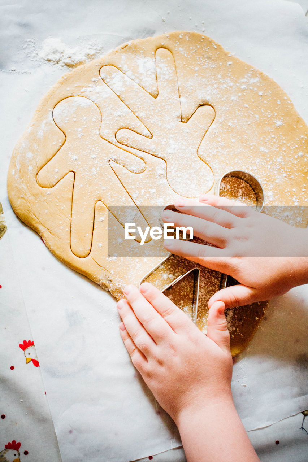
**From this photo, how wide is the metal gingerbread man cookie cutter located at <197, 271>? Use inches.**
Approx. 3.2 in

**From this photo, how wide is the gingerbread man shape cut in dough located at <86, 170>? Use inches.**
Approx. 3.3 in

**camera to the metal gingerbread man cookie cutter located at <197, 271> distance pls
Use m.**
Approx. 0.314 m

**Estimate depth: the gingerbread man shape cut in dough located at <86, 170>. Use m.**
Approx. 0.318 m

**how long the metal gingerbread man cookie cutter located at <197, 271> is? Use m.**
Approx. 0.125 m

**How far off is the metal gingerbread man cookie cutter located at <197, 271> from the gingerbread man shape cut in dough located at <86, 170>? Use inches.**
Approx. 5.1 in

